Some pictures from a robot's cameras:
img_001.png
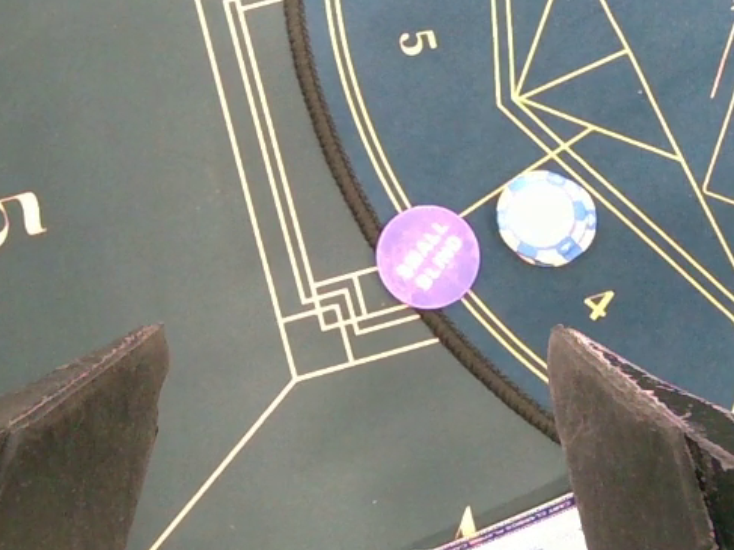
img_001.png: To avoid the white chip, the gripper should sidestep left.
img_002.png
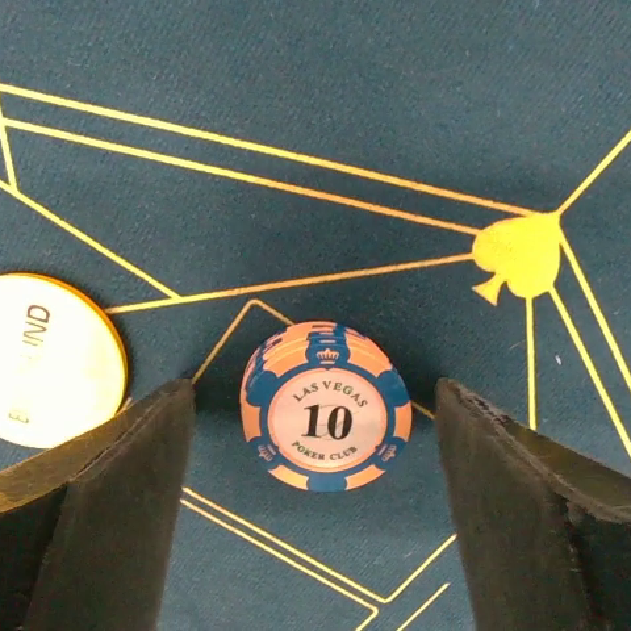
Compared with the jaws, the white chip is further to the left in the image.
